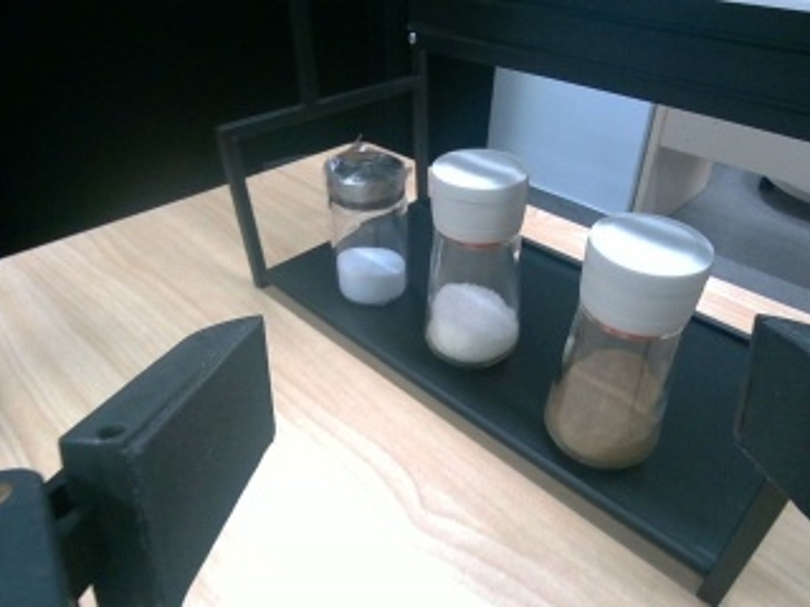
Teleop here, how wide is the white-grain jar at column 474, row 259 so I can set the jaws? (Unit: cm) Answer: Just about 5.7 cm.
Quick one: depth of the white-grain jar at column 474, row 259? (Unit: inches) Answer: Looks like 13.3 in.
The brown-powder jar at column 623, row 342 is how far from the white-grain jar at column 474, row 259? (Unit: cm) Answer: I'd say 10.8 cm.
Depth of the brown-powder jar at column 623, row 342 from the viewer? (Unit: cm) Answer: The camera is 27.3 cm from the brown-powder jar at column 623, row 342.
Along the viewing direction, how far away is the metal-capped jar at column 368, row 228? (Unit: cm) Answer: 41.3 cm, roughly.
